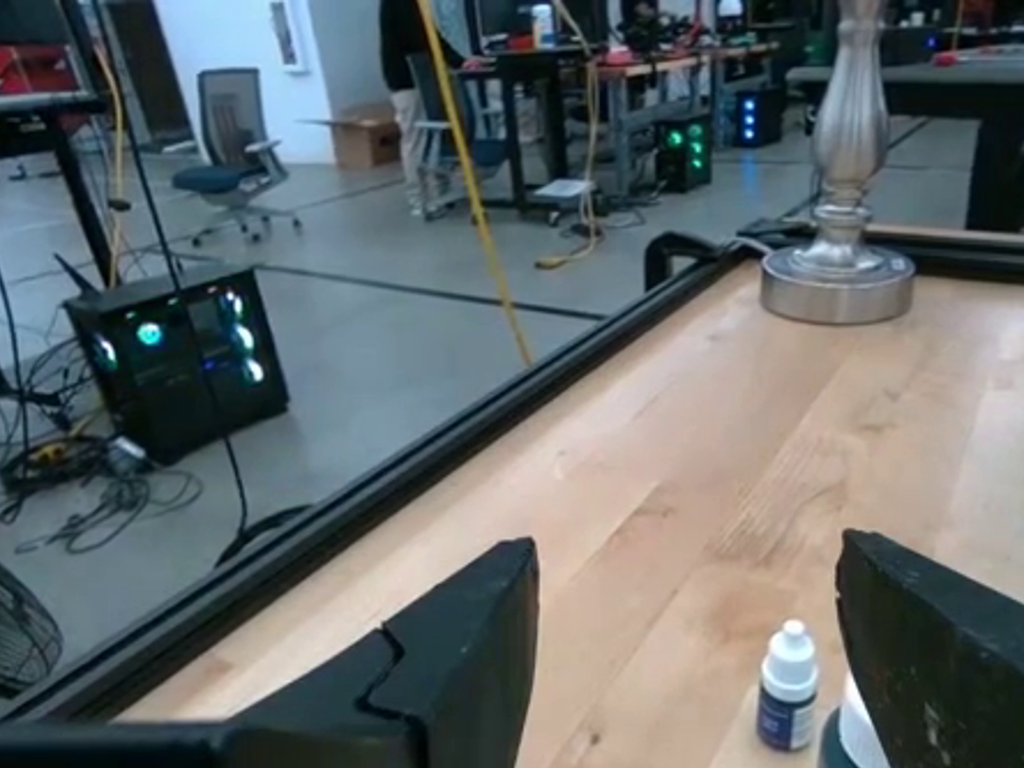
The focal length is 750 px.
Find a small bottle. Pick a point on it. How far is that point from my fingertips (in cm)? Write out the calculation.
Where the fingertips would meet: pixel (682, 553), depth ~ 11.0 cm
Small bottle: pixel (787, 669), depth ~ 23.5 cm
Forward = object depth - fingertip depth = 23.5 - 11.0 = 12.5 cm
Right of the fingertips ~ 4.5 cm
Down from the fingertips ~ 5.9 cm
Straight-line distance = sqrt(forward**2 + right**2 + down**2) = sqrt(12.5**2 + 4.5**2 + 5.9**2) = 14.5 cm
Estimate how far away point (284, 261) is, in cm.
320.4
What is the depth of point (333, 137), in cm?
429.1
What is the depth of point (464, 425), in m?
0.43
